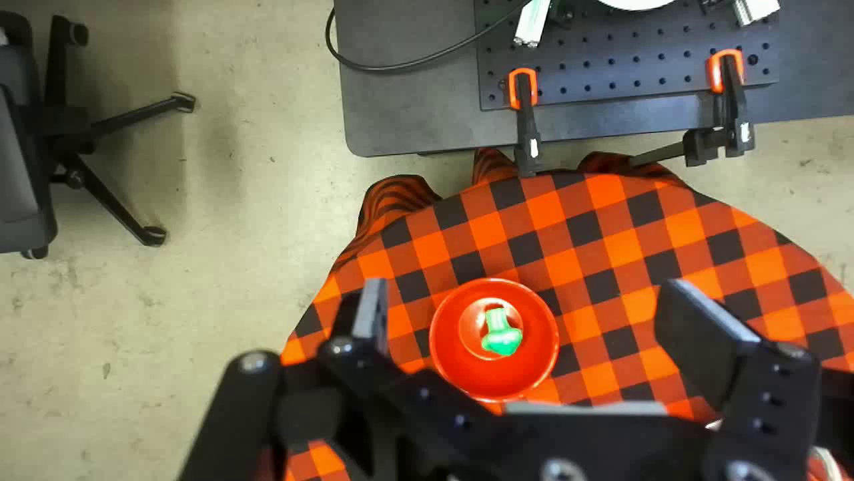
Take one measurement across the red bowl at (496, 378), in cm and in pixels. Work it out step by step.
True span ≈ 16.7 cm
Edge pixels: (441, 304), (549, 374)
Apparent span = sqrt((549 - 441)^2 + (374 - 304)^2) = 129 px
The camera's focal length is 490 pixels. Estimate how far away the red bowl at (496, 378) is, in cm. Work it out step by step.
Depth = focal length * true span / apparent span = 490 * 16.7 / 129 = 63.4 cm
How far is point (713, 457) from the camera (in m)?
0.076
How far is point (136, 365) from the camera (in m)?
1.631
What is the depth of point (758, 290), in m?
0.637
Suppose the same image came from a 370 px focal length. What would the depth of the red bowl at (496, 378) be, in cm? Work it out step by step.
Depth = focal length * true span / apparent span = 370 * 16.7 / 129 = 47.9 cm
